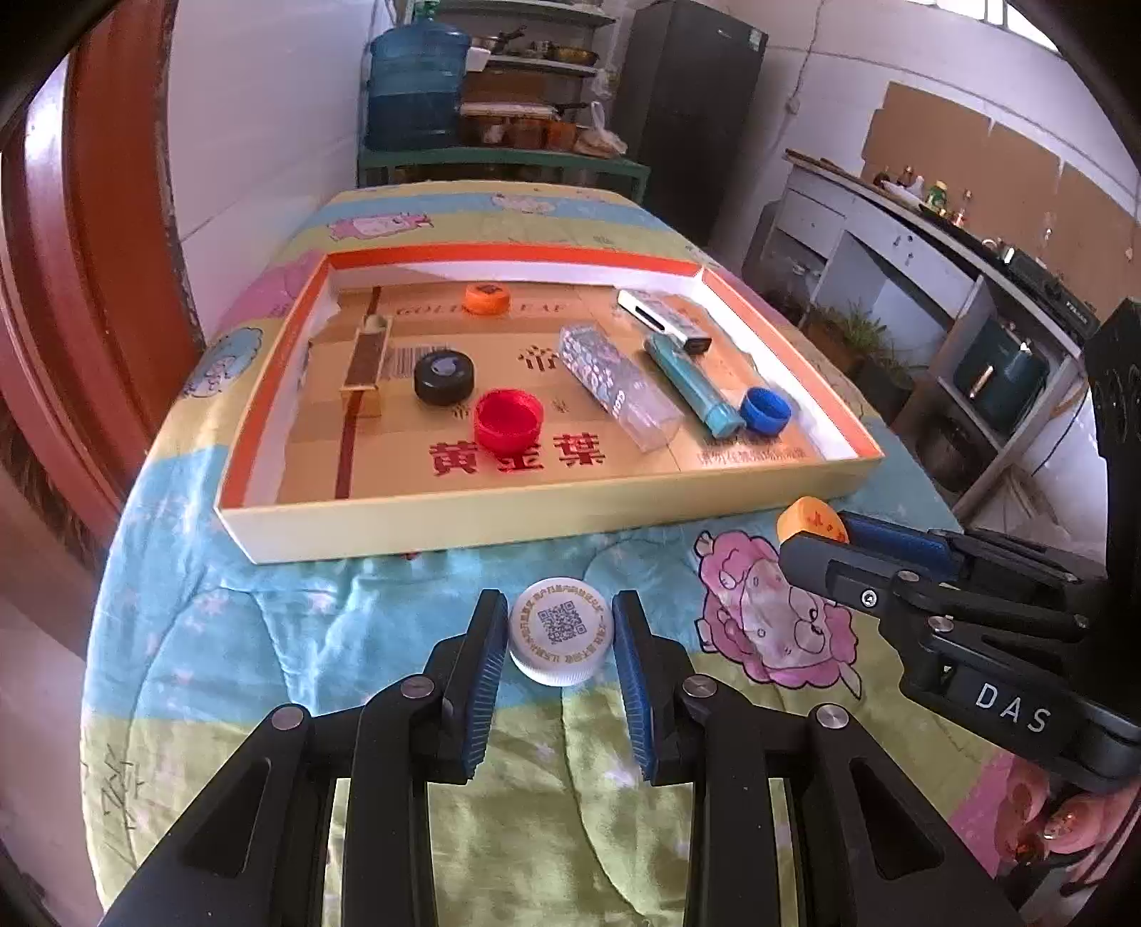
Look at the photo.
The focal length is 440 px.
Prompt: A horizontal line sweeps up the photo from the bottom edge. Which of the red cap at 508,416 or the QR code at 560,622 does it touch first?
Response: the QR code

Prompt: A shout from the camera bounces off each object. Which of the QR code or the orange cap at 481,297 sends its echo back slower?
Response: the orange cap

Prompt: If a depth image from this camera shows near things brighter, would the QR code appear darker than the black cap at 446,374?
Response: no

